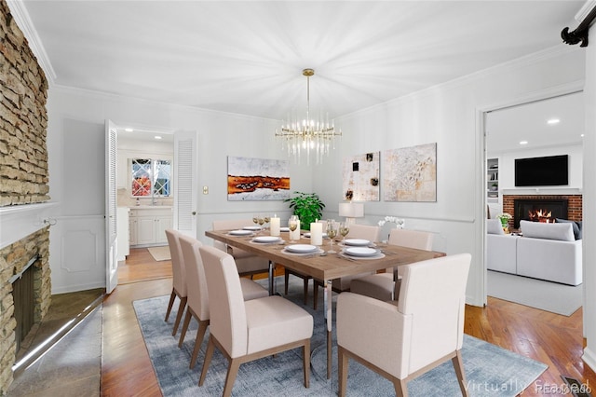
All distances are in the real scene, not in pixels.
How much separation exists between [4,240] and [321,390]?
2.01 meters

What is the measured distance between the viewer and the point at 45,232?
3.35 m

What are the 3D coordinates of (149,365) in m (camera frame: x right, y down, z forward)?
(-1.03, 1.15, 2.21)

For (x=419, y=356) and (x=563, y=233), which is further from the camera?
(x=563, y=233)

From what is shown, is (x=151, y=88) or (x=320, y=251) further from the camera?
(x=151, y=88)

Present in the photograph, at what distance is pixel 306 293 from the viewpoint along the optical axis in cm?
333

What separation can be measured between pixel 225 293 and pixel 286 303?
531 millimetres

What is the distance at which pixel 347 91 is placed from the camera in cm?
396

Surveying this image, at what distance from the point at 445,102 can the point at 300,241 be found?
248cm

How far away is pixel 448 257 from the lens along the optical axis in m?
1.60

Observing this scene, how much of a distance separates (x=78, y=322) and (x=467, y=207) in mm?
4074

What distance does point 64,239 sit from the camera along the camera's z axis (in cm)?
389

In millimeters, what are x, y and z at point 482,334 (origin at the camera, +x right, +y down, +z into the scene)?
(1554, 1139, 2686)

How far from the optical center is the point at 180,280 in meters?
2.61

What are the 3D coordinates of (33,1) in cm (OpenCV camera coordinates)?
(-177, -132, 214)

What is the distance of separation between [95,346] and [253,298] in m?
1.34

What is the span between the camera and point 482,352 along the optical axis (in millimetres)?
2352

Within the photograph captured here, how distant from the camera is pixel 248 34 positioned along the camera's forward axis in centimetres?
257

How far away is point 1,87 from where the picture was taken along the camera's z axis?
1.95 meters

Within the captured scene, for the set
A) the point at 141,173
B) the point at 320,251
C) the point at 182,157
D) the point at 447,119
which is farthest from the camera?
the point at 141,173

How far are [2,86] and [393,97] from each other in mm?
3843

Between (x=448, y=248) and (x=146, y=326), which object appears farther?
(x=448, y=248)

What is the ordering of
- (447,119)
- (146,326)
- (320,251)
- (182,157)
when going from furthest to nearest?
(182,157), (447,119), (146,326), (320,251)
